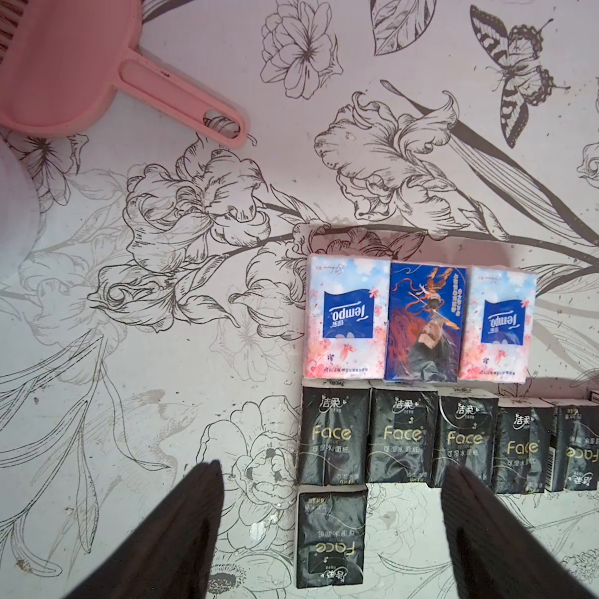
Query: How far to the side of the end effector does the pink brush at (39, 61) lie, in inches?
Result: left 6.7 in
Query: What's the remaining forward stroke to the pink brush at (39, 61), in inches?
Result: 6.6 in
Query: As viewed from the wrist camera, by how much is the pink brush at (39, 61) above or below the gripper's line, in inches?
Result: up 4.4 in
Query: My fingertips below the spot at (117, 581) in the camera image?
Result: no
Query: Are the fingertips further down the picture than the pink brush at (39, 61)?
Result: yes
